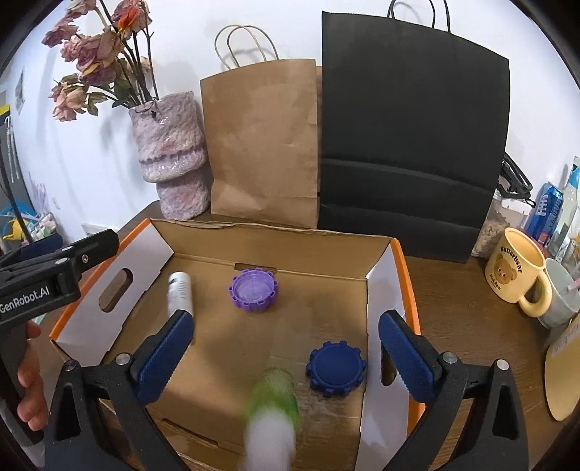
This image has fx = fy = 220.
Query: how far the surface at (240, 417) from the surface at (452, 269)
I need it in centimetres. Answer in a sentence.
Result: That's roughly 33.4 centimetres.
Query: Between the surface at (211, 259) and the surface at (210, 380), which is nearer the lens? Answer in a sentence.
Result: The surface at (210, 380) is closest.
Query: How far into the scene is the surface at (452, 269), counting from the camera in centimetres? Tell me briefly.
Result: Maybe 26.8 centimetres.
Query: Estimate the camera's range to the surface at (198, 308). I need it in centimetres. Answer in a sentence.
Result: The surface at (198, 308) sits about 24.0 centimetres away.
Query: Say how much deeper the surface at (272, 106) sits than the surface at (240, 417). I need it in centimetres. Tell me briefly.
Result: Estimated 12.8 centimetres.
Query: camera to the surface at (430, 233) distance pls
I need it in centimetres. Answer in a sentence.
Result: It's about 26.9 centimetres away.
